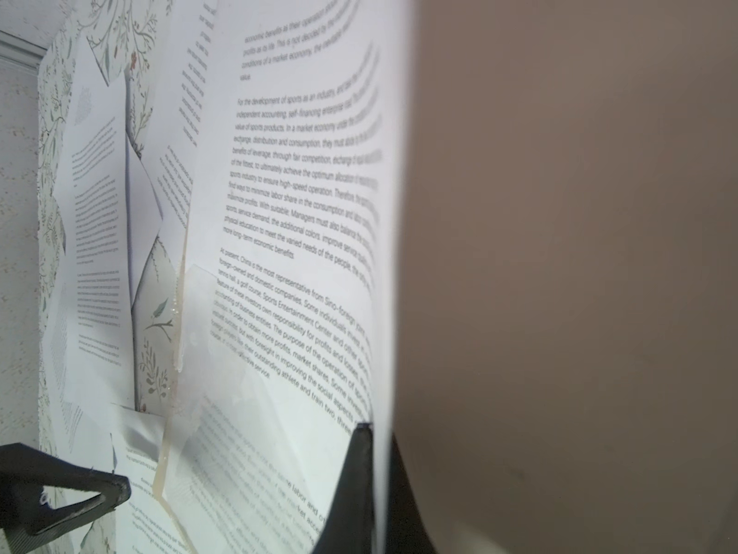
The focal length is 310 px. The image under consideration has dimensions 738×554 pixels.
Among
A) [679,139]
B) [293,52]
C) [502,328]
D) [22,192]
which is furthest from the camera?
[22,192]

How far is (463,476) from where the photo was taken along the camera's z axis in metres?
0.091

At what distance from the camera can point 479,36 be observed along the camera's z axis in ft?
0.276

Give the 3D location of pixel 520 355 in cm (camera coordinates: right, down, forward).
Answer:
(4.0, 1.9, 8.1)

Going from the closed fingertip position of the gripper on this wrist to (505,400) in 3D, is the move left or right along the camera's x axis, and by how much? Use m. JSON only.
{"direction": "right", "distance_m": 0.036}

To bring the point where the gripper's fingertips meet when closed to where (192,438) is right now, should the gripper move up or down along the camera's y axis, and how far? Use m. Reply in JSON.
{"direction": "down", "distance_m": 0.044}

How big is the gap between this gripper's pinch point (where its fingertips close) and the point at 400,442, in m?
0.013

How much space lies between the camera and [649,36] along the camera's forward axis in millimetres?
63

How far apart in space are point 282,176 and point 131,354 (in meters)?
0.225

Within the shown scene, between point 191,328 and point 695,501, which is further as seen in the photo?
point 191,328

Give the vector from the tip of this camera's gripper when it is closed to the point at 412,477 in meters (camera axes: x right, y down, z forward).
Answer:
(0.013, 0.013, 0.006)

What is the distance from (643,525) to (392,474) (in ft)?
0.179

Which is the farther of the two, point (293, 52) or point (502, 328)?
point (293, 52)

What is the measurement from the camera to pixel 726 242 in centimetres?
5.8

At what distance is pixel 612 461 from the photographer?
0.229 feet

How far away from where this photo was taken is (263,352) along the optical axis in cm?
14.6

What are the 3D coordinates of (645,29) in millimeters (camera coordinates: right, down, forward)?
(59, -49, 64)

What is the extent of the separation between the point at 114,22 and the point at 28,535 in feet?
1.225

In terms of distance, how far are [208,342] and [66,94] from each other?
439 millimetres

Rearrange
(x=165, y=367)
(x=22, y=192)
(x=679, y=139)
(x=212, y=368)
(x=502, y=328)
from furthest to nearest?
(x=22, y=192) → (x=165, y=367) → (x=212, y=368) → (x=502, y=328) → (x=679, y=139)

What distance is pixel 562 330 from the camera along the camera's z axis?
7.5cm

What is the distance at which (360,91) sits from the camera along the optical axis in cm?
10.5

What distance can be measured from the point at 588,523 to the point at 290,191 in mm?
136

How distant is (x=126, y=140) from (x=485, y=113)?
0.974 feet

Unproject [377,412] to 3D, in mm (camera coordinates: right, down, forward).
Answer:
(3, 45, 110)

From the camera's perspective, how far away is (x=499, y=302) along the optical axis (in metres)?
0.084
